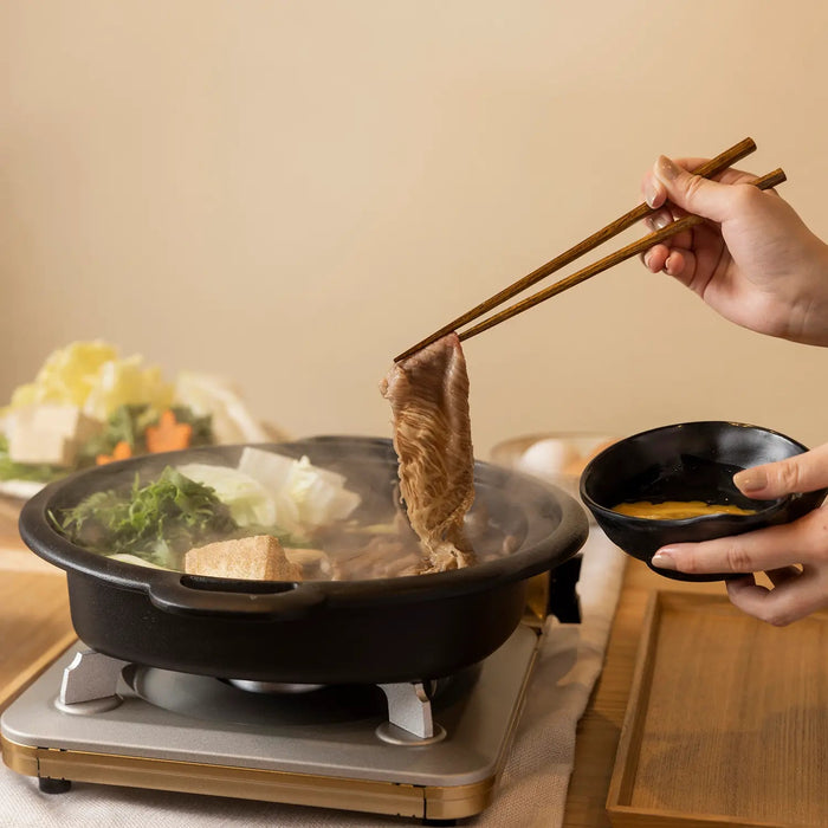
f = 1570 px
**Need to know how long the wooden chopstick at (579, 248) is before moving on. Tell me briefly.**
Maybe 220 millimeters.

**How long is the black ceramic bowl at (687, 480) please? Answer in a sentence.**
I'd guess 131 millimeters.

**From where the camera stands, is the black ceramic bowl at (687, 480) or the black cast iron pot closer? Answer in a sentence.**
The black cast iron pot is in front.

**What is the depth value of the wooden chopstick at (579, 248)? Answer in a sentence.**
The depth is 822 millimeters.

